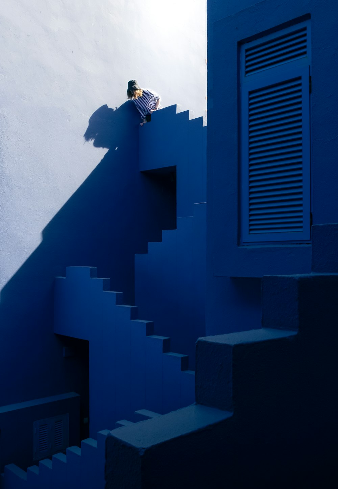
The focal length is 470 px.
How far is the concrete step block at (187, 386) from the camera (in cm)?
442.6
